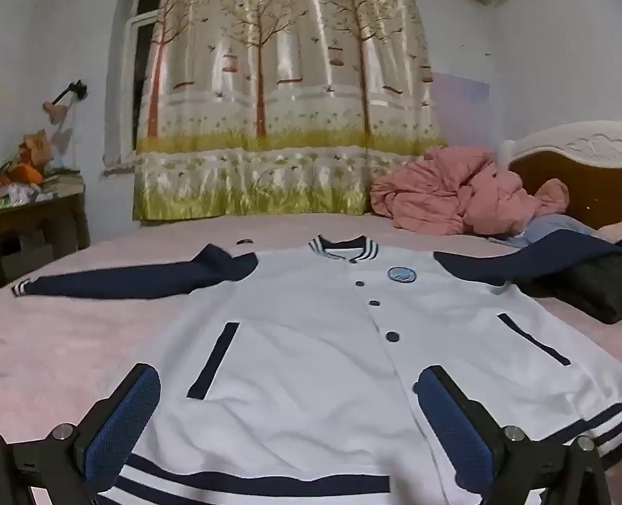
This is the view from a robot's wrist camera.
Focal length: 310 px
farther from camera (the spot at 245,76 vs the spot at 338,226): spot at 245,76
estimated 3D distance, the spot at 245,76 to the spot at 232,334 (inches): 53.4
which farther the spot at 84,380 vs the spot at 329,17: spot at 329,17
